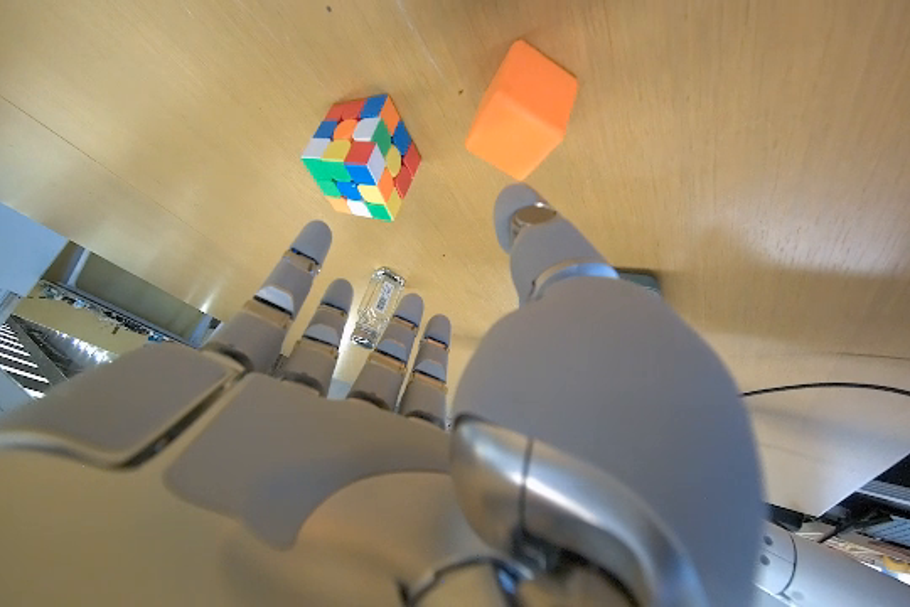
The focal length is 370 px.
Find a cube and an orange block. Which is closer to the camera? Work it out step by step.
Cube: pixel (361, 155), depth ≈ 25.1 cm
Orange block: pixel (519, 108), depth ≈ 19.3 cm
Compare the depths: 19.3 < 25.1
Closer: orange block
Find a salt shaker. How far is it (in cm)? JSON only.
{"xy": [383, 300], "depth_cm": 49.9}
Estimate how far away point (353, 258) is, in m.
0.522
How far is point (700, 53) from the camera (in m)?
0.183
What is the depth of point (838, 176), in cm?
21.1
